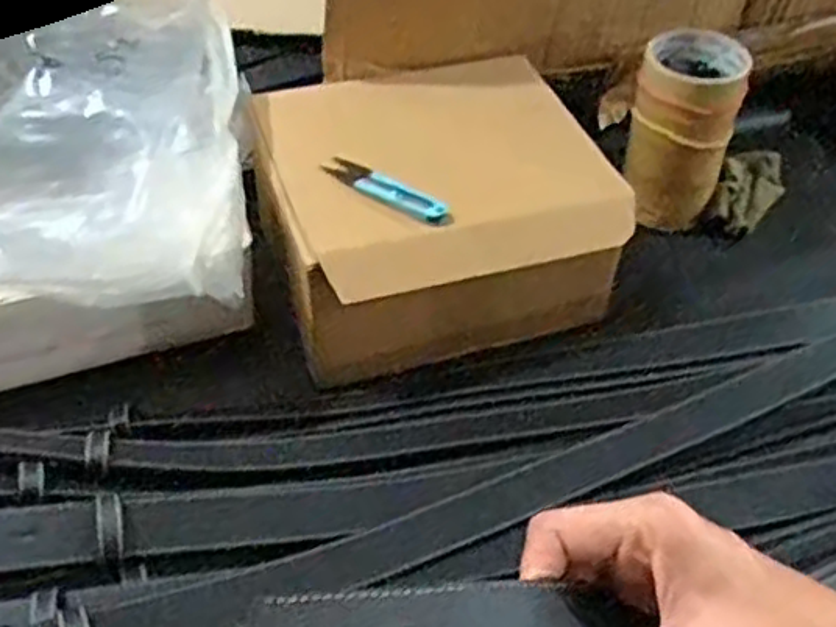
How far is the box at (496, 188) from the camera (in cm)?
68.0
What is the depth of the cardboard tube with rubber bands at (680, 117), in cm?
75.4
